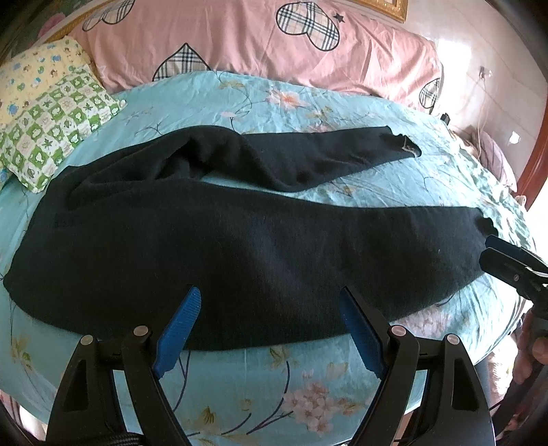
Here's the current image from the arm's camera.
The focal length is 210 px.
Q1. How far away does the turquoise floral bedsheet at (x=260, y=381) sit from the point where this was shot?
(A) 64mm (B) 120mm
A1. (B) 120mm

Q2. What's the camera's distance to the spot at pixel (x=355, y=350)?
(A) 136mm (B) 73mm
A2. (A) 136mm

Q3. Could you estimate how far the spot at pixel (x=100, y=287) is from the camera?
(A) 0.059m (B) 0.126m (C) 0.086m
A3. (B) 0.126m

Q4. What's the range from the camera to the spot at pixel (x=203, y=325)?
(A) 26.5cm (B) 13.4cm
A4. (B) 13.4cm

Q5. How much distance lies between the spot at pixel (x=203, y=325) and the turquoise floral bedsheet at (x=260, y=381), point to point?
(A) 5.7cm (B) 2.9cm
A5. (A) 5.7cm

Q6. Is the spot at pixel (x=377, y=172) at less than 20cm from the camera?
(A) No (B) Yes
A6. (A) No

